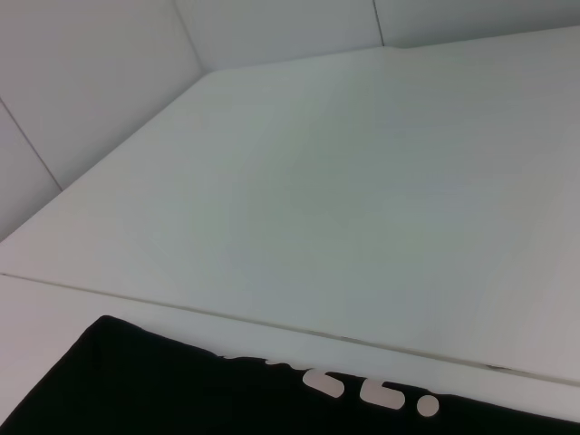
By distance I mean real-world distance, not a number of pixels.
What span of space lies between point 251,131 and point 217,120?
11.3cm

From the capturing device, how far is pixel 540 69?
0.696 meters

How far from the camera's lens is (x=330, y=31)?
960 millimetres

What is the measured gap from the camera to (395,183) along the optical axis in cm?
59.3

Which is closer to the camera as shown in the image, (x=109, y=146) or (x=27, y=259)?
(x=27, y=259)

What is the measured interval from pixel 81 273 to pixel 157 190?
0.561ft

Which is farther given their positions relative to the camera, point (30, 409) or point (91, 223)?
point (91, 223)

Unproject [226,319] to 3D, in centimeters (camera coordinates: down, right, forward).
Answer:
(9.2, -6.3, 50.0)

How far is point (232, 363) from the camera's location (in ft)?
1.477

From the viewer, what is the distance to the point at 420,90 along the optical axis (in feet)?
2.500

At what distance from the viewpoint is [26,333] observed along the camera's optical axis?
59.3cm

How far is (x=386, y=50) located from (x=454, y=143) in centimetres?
37.2

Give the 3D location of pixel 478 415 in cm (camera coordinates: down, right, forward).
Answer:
(11.9, 11.1, 33.4)

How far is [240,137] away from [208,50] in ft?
1.166

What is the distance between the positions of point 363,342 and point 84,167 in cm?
68.9

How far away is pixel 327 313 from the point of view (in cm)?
46.4

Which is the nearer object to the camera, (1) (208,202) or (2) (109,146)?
(1) (208,202)

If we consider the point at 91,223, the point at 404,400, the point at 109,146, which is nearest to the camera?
the point at 404,400

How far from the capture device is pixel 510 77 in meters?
0.706

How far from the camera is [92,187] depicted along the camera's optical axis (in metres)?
0.870

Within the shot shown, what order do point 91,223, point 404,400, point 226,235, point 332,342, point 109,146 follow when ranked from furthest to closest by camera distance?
point 109,146
point 91,223
point 226,235
point 332,342
point 404,400

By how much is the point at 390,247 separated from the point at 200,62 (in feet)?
2.540

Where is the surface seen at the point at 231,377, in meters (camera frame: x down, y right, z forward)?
(0.126, -0.051, 0.438)
